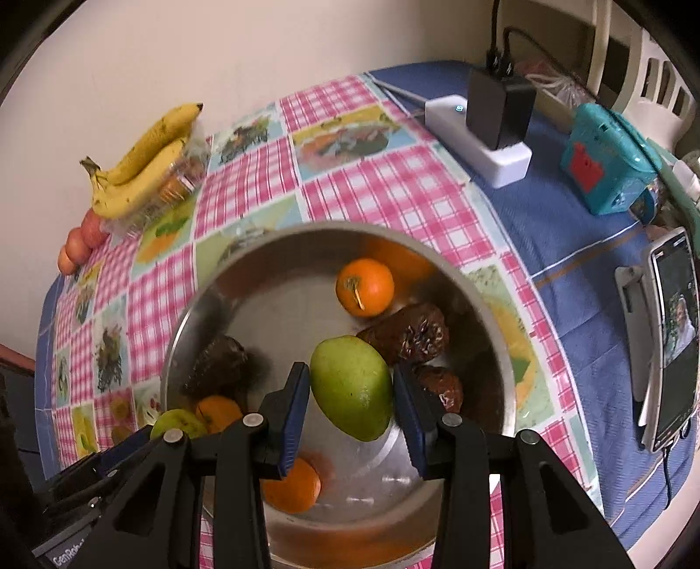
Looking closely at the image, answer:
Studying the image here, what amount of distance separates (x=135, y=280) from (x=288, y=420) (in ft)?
1.00

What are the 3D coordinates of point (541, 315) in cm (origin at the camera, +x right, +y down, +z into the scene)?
(13.3, 1.0, 15.1)

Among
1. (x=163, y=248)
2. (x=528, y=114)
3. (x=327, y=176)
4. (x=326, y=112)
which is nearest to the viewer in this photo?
(x=528, y=114)

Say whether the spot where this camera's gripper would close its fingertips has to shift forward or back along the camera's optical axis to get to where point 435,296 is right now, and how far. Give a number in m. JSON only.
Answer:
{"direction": "forward", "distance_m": 0.027}

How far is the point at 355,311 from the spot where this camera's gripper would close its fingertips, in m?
0.04

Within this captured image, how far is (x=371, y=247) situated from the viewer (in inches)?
6.68

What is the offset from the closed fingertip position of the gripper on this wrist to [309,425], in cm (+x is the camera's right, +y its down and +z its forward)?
(-2.8, 4.7, 3.6)

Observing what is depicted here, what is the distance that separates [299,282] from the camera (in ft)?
0.65

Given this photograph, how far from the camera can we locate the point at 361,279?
15.6 cm

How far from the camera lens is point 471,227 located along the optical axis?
18.1 cm

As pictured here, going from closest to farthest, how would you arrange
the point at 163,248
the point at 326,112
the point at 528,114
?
the point at 528,114, the point at 163,248, the point at 326,112

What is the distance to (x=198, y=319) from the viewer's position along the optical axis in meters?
0.18

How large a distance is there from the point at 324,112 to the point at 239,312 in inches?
10.81

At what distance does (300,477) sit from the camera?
0.420ft

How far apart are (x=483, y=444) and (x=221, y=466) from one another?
0.08 meters

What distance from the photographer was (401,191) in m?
0.20

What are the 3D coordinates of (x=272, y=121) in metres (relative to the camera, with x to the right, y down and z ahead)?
(-0.108, -0.254, 0.307)

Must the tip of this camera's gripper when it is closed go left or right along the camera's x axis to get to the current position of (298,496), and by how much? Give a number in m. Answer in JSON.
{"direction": "left", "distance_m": 0.030}

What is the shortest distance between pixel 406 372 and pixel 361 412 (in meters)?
0.03

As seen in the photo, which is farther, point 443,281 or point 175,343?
point 175,343

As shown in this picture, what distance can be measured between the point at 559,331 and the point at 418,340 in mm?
108

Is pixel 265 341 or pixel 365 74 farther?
pixel 365 74

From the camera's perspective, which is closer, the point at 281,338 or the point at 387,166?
the point at 281,338

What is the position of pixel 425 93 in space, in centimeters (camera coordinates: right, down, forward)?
(10.0, -27.3, 26.4)

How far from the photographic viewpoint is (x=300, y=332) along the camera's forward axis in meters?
0.19

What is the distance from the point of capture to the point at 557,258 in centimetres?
15.7

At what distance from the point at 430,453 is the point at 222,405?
14.3 cm
